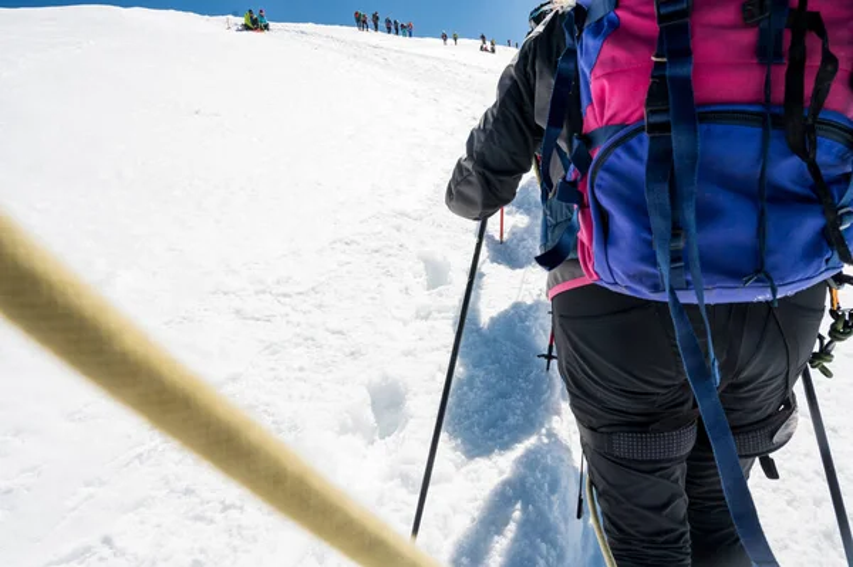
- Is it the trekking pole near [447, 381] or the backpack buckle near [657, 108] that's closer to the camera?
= backpack buckle
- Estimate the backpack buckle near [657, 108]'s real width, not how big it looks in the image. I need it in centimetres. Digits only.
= 2.5
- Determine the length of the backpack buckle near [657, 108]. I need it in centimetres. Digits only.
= 6.2
